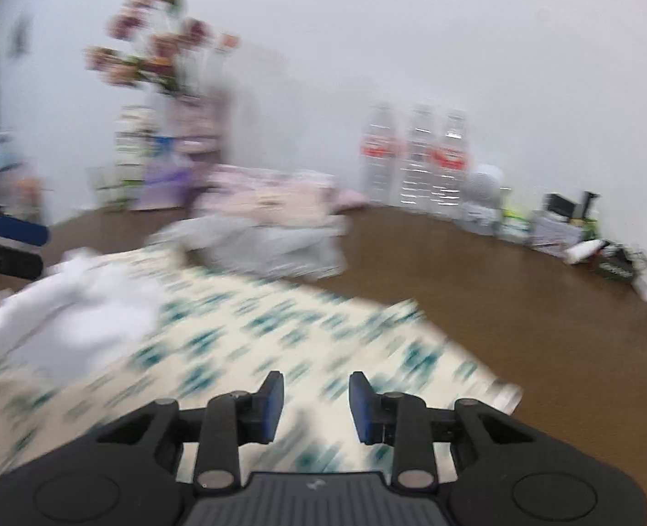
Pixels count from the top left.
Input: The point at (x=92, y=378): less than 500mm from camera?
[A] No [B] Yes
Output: B
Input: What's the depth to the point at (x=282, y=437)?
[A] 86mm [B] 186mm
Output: B
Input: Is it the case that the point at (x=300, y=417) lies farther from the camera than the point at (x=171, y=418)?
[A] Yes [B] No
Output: A
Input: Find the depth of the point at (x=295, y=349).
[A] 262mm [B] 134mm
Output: A
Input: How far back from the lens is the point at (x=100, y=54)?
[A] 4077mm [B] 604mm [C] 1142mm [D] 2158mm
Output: B
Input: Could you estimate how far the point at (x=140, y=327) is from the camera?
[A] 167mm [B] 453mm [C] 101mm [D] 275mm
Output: D
